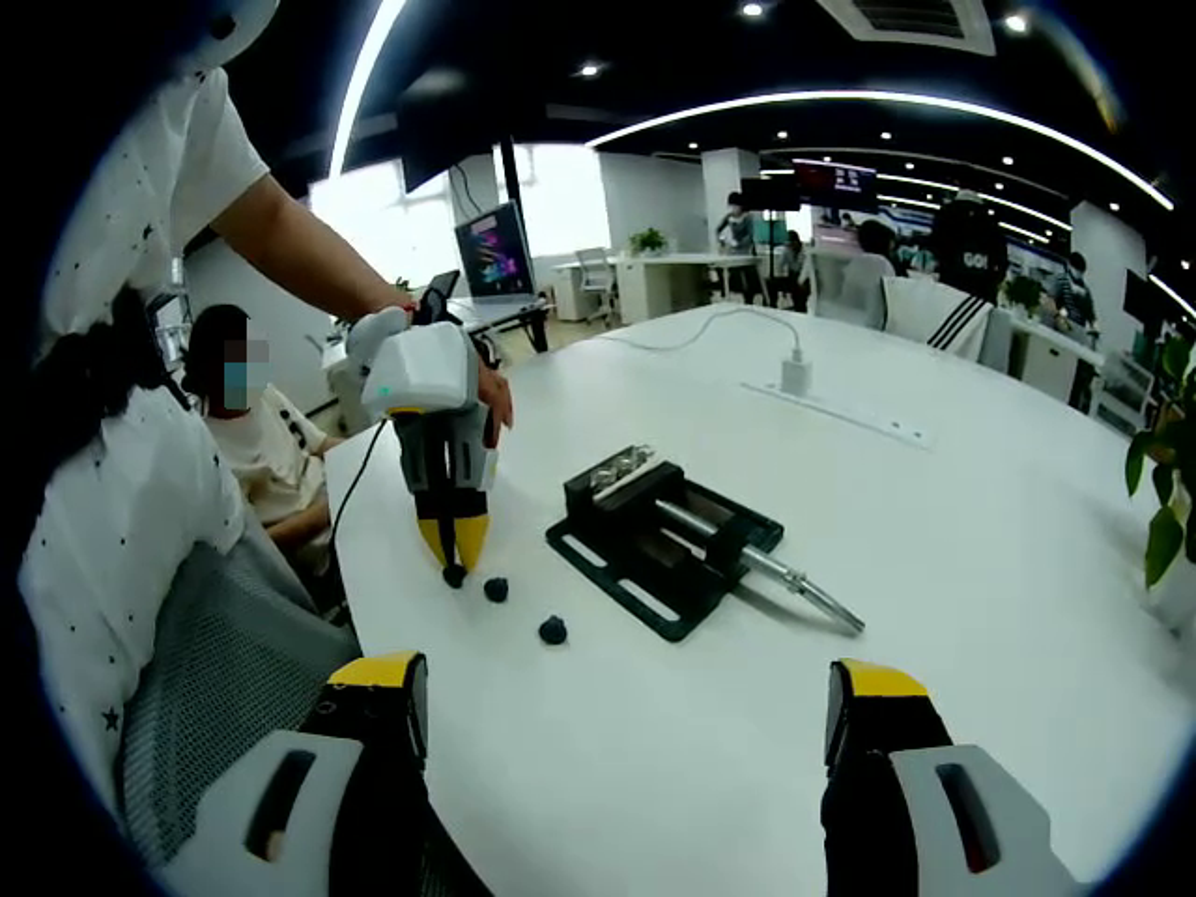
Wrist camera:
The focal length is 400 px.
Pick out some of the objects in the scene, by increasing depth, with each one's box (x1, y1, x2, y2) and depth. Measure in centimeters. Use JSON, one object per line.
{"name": "white power strip", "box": [740, 383, 933, 450], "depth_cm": 43.2}
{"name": "white power adapter", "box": [779, 335, 813, 398], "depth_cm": 50.7}
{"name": "white office desk", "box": [448, 297, 548, 353], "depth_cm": 80.7}
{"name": "laptop", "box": [456, 202, 536, 306], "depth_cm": 83.5}
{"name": "gray mesh chair", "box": [813, 252, 893, 329], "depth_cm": 170.2}
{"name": "white office desk", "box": [553, 252, 766, 323], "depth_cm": 347.6}
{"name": "green potted plant", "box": [628, 228, 667, 256], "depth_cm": 363.8}
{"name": "gray mesh chair", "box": [576, 249, 617, 327], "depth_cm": 385.2}

